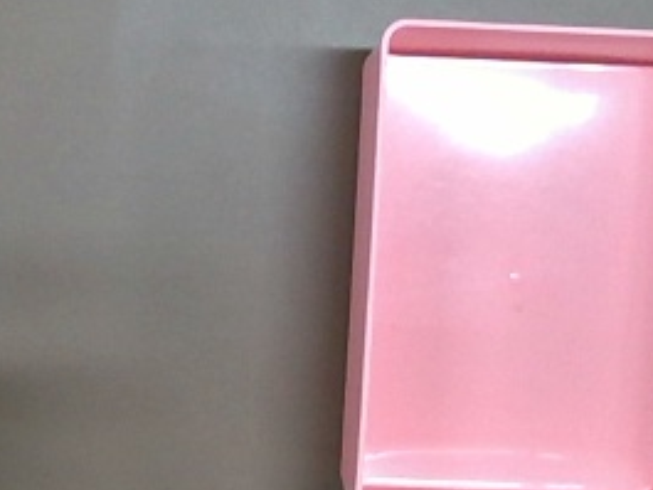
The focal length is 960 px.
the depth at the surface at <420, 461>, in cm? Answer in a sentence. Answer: From where the picture was taken, the surface at <420, 461> is about 68.7 cm away.
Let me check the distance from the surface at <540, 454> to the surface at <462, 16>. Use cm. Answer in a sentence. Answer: In the real scene, the surface at <540, 454> and the surface at <462, 16> are separated by 30.8 cm, point to point.
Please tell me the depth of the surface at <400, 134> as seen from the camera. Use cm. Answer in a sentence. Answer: From where the picture was taken, the surface at <400, 134> is about 65.5 cm away.
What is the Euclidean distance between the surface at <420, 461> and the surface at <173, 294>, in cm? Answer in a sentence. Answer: Taking depth into account, the surface at <420, 461> and the surface at <173, 294> are 20.9 cm apart.
